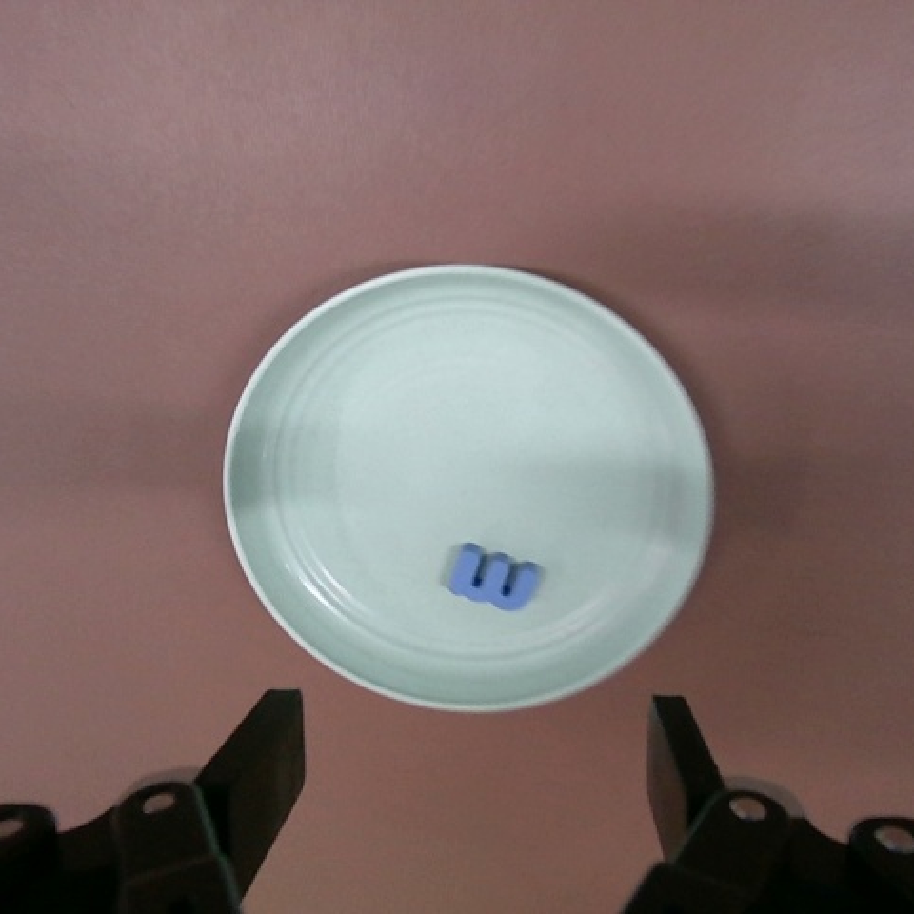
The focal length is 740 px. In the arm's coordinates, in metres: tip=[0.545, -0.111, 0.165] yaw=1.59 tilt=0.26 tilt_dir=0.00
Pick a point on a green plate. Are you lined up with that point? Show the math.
Green plate: pixel (469, 383)
Where the gripper would land: (499, 477)
Gap right in the image ≈ -0.012 m
Gap up in the image ≈ 0.042 m
Image right, in the arm's axes = (cos(yaw), sin(yaw)) = (cos(1.59), sin(1.59)) = (-0.019, 1.000)
Image up, in the arm's axes = (-sin(yaw), cos(yaw)) = (-1.000, -0.019)
Move = gap right * image right + gap up * image up = -0.012 * (-0.019, 1.000) + 0.042 * (-1.000, -0.019) = (-0.042, -0.013) m
Goal = tip + move = (0.545, -0.111) + (-0.042, -0.013) = (0.503, -0.124) m
Distance to move = sqrt((-0.042)^2 + (-0.013)^2) = 0.044 m
Lined up (within 0.02 m)? 0.044 >= 0.02, so no
